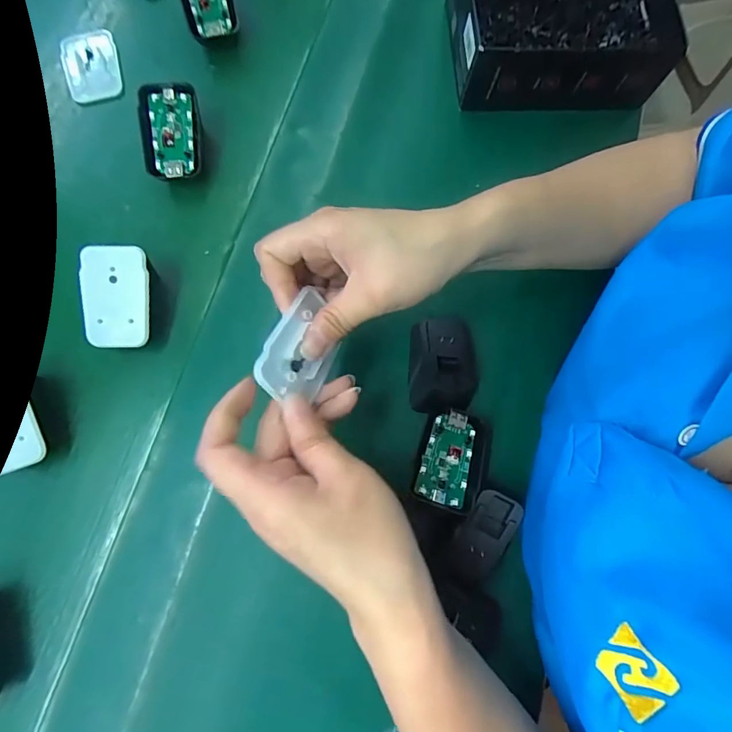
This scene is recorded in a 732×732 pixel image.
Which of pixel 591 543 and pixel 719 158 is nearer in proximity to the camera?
pixel 591 543

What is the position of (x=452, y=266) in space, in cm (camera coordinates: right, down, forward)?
(4.5, -5.2, 23.9)

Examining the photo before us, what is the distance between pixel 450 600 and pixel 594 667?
0.368ft

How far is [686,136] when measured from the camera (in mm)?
291

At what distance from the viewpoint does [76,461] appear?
32.4 cm

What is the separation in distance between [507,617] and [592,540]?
15.2 cm

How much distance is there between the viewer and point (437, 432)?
311 millimetres

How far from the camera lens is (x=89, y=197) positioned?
362 mm

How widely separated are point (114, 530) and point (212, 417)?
168mm

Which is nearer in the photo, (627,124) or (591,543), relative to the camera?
(591,543)

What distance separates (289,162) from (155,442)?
24.3 centimetres

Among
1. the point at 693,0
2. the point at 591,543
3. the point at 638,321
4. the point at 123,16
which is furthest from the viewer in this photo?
the point at 693,0

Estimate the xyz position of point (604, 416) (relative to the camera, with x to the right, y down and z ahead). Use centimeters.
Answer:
(10.8, 2.3, 20.7)

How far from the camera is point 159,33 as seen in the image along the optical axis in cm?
40.2

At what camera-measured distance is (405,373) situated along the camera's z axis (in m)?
0.343

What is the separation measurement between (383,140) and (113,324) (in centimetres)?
26.8

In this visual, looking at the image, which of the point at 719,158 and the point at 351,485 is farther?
the point at 719,158

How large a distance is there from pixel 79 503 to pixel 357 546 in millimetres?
237

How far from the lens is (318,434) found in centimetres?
22.7

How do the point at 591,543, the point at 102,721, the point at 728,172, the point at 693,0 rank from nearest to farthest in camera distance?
1. the point at 591,543
2. the point at 728,172
3. the point at 102,721
4. the point at 693,0

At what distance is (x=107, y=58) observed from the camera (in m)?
0.397

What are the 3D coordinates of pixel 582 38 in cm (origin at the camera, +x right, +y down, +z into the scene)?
(19.3, -29.3, 40.7)

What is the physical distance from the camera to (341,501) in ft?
0.644
